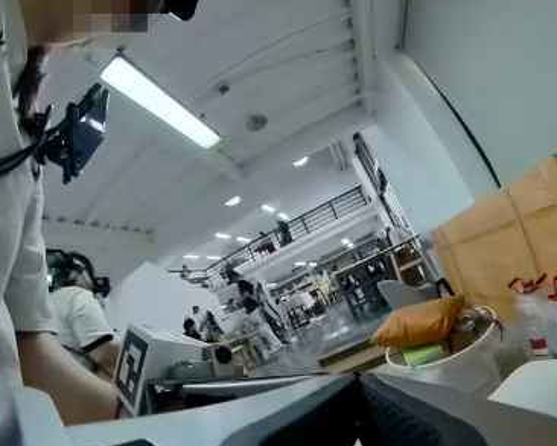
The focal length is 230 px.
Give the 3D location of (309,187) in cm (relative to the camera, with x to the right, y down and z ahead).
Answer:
(79.2, -93.5, 606.7)

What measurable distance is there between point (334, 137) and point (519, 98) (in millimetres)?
2485

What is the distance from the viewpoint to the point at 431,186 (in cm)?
206.2

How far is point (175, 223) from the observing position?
3951mm

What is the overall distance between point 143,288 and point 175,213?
2.389 metres

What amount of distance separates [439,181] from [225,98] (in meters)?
2.298

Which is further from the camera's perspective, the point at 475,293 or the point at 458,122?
the point at 475,293

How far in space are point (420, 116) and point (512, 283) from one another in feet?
5.142

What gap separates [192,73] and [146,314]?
4724 millimetres

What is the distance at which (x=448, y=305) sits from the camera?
2.663ft

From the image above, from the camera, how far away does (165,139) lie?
8.278ft

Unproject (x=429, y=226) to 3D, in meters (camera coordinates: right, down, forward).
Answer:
(1.974, -0.014, 2.569)

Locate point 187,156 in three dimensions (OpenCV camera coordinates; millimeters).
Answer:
(-1128, -822, 2897)

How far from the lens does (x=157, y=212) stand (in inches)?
143.42

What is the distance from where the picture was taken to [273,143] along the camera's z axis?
3327mm

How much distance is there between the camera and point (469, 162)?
1.375m

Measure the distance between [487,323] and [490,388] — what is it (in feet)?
1.295

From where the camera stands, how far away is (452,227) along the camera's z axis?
69.90 inches

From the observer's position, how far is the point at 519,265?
0.872 m

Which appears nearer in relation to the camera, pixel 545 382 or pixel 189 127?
pixel 545 382

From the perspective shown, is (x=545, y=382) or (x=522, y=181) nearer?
(x=545, y=382)

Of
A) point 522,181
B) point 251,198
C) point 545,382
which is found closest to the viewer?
point 545,382

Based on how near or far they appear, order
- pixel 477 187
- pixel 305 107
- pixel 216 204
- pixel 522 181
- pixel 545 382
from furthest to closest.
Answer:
pixel 216 204, pixel 305 107, pixel 477 187, pixel 522 181, pixel 545 382
